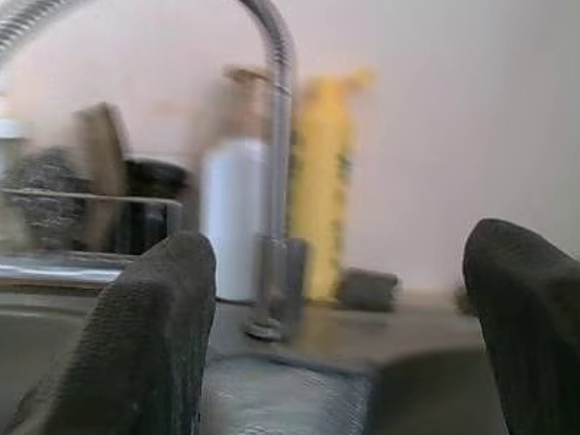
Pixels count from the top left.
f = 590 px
Figure out whether the surface at (396, 357) or the yellow bottle is nearer the camera.
surface at (396, 357)
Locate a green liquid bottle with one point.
not in the image
